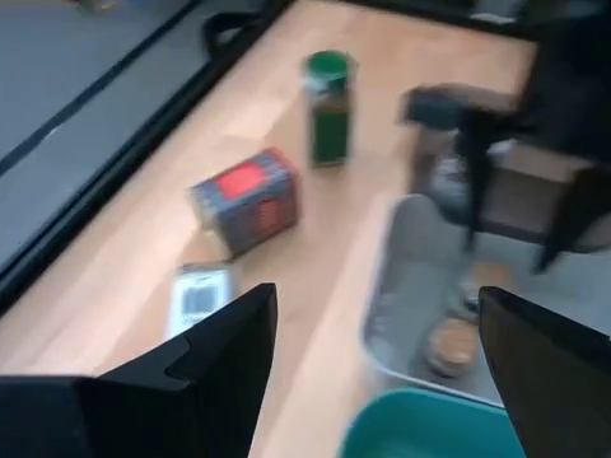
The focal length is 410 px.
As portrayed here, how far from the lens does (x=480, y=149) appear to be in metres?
0.237

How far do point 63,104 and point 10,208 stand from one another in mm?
603

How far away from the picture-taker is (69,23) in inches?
92.74

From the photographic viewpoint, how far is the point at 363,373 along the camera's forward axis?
0.310m

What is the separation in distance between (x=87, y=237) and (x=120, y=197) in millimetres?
51

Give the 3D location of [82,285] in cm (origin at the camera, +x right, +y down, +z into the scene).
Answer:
(-19.1, 4.9, 36.3)

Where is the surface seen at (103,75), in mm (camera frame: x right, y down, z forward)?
(-983, -751, 2071)

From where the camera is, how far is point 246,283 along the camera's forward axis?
1.181ft

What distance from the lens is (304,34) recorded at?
0.598 meters

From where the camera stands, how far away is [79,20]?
2374 millimetres

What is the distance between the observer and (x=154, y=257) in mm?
378

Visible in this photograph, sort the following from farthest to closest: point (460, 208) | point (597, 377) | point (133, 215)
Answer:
point (133, 215)
point (460, 208)
point (597, 377)

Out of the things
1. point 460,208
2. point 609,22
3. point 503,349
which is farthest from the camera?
point 460,208

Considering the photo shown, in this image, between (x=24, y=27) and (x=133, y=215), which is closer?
(x=133, y=215)

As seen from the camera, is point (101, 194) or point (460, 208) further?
point (101, 194)

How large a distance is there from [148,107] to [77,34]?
2.586ft

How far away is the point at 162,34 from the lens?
2.288 meters

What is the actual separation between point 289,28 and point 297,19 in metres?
0.028

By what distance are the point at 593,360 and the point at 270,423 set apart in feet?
0.874

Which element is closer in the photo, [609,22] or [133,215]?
[609,22]

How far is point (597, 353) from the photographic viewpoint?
0.215 ft

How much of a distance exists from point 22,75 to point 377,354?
2422 mm

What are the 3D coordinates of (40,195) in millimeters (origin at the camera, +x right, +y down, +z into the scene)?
(-1011, -128, 1625)
